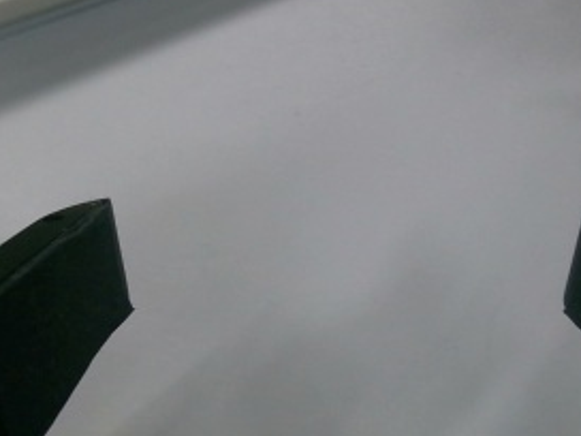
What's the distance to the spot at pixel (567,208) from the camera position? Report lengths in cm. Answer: Approximately 17.4 cm.
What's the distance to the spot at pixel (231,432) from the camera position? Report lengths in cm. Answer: Approximately 12.3 cm.
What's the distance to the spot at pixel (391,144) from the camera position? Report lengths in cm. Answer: Approximately 18.9 cm.
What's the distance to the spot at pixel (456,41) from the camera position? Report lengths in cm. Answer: Approximately 23.4 cm.
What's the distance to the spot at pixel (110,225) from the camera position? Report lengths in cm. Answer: Approximately 9.0 cm.
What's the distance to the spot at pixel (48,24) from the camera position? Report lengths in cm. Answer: Approximately 21.6 cm.
